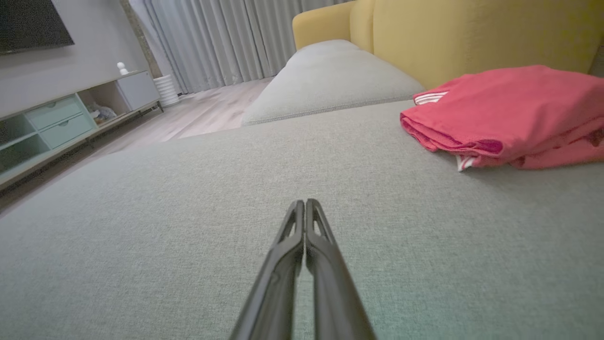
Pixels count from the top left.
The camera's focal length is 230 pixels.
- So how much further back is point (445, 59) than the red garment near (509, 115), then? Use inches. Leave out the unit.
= 13.9
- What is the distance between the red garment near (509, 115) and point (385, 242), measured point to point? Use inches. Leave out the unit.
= 6.8
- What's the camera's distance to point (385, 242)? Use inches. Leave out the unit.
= 7.1
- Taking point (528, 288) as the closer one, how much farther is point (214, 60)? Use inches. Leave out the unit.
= 129.4
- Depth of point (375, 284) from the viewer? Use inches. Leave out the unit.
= 6.3
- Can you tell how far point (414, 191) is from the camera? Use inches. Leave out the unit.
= 8.4
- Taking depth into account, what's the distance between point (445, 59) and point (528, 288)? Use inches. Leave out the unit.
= 24.0
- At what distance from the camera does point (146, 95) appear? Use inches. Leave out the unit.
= 101.0
